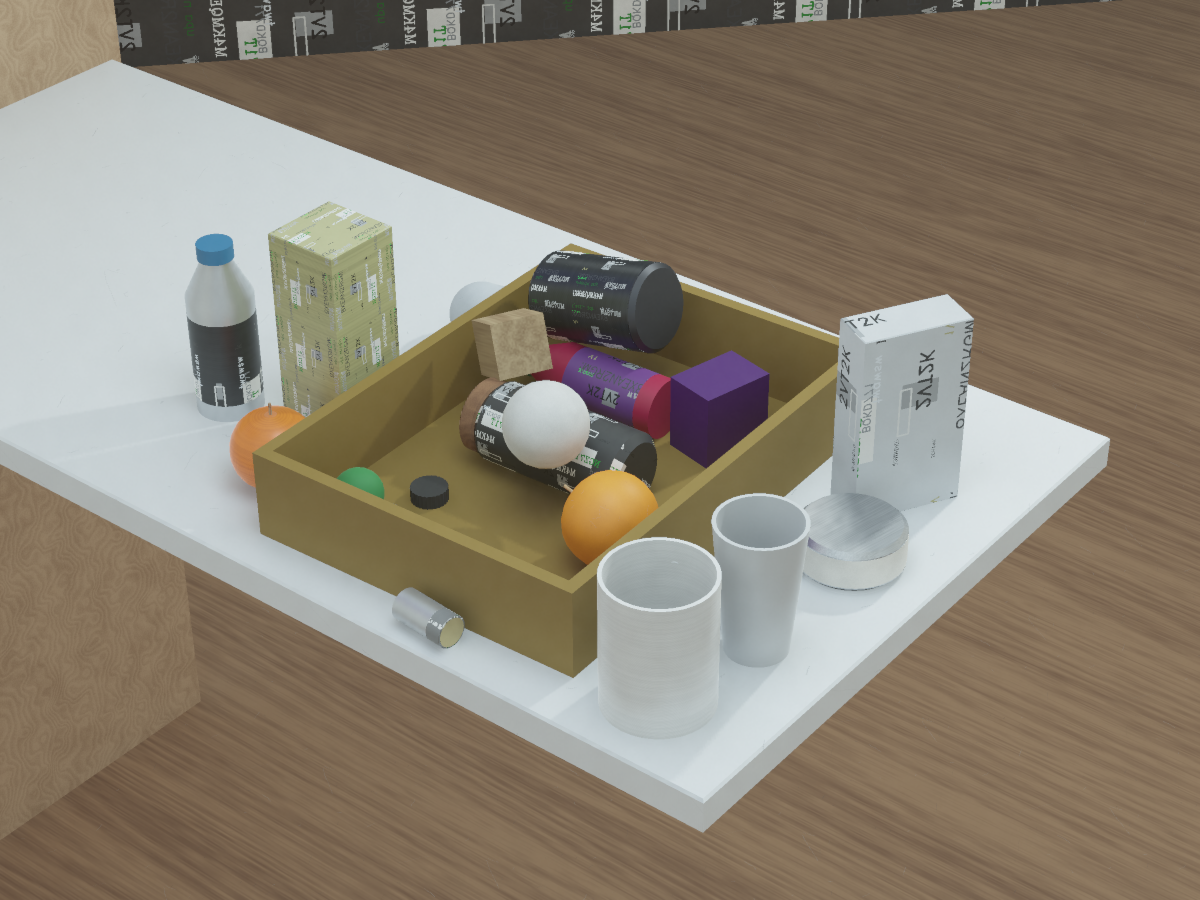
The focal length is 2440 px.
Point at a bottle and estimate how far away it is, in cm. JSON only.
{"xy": [612, 387], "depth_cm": 196.3}
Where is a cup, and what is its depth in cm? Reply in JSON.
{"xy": [759, 574], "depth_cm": 167.9}
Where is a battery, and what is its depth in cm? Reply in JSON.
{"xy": [428, 617], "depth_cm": 174.8}
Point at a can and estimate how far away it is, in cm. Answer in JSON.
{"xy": [855, 542], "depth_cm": 180.1}
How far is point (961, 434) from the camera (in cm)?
187.6
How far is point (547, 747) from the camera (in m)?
1.702
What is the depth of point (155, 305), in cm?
216.4
